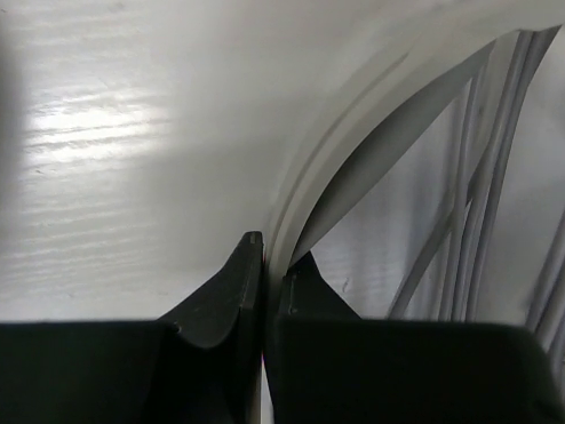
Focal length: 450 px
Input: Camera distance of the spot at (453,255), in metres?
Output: Depth: 0.180 m.
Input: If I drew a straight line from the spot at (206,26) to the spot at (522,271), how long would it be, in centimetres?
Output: About 16.1 cm, straight-line.
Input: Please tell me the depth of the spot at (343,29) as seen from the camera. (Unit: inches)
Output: 5.9 in or so.
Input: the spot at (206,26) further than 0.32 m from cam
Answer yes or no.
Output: No
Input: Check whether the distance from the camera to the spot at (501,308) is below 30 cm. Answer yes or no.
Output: Yes
